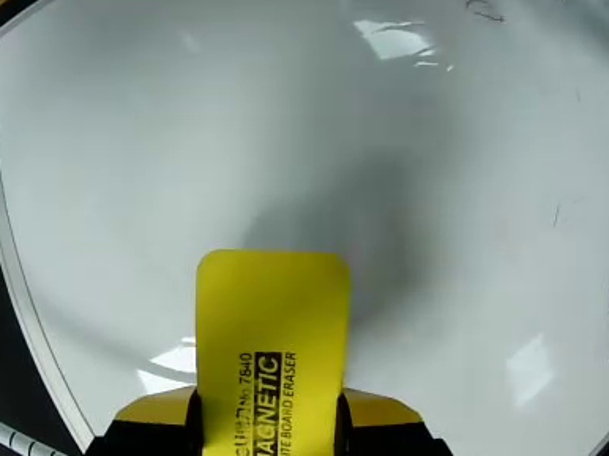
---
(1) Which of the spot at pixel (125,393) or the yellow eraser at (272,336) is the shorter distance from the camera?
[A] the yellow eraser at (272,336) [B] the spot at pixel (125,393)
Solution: A
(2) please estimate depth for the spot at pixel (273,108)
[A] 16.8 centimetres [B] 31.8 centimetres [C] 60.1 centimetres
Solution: A
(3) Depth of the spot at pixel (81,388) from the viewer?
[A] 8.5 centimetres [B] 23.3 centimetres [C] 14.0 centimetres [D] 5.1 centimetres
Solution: C
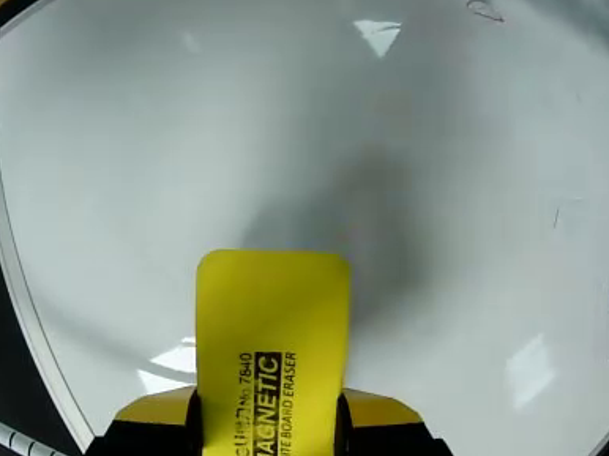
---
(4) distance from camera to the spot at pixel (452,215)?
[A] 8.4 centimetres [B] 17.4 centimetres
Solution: B
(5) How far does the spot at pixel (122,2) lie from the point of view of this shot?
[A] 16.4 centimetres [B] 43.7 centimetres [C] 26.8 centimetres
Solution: A
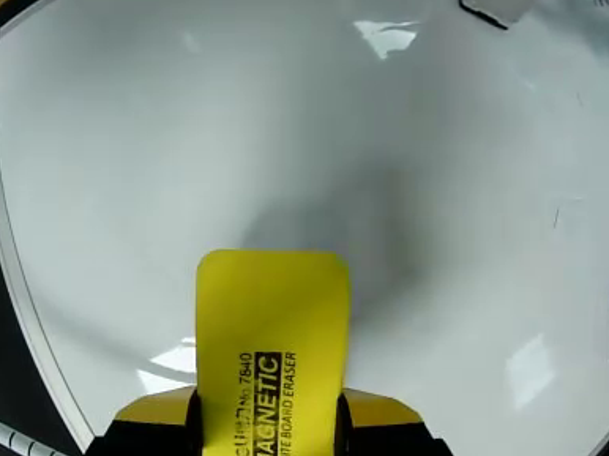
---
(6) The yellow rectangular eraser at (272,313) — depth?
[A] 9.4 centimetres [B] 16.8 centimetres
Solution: A
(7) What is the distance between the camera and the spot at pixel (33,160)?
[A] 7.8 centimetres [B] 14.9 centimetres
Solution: B
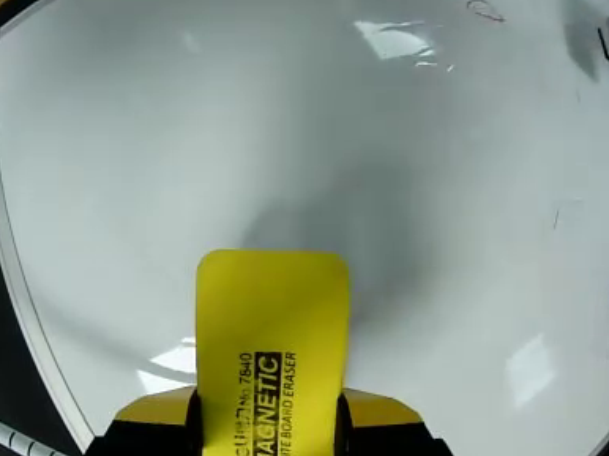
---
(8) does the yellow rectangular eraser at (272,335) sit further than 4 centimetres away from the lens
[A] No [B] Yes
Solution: B
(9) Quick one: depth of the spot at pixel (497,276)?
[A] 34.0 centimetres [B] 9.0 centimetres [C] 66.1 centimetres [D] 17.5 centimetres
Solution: D
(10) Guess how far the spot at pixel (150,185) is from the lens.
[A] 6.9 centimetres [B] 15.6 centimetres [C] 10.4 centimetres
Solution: B
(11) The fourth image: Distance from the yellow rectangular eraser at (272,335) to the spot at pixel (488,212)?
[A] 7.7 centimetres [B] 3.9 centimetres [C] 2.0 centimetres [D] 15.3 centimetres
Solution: D
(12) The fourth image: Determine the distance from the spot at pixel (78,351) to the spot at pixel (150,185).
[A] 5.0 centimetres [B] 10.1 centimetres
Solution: B
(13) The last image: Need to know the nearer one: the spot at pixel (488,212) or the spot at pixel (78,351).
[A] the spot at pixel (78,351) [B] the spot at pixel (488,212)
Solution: A
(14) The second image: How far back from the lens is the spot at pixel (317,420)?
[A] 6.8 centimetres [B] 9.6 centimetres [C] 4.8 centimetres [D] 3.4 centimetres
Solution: B
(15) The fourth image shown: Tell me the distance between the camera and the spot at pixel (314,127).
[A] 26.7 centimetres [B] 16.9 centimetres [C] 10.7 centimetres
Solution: B
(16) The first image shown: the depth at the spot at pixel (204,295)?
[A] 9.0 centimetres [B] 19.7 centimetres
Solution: A
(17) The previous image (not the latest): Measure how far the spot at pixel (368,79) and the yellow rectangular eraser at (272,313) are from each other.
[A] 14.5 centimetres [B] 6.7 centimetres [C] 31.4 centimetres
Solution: A
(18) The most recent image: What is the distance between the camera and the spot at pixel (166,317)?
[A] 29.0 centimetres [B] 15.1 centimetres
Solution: B
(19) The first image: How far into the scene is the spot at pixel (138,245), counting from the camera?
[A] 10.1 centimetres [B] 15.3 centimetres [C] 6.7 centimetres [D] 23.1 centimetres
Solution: B
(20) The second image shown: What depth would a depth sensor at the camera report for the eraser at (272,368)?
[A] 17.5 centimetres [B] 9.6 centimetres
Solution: B
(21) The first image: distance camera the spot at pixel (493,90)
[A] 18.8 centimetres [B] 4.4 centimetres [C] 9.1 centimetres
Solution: A
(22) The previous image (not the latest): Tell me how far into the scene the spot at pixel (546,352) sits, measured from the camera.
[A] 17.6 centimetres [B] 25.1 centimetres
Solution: A
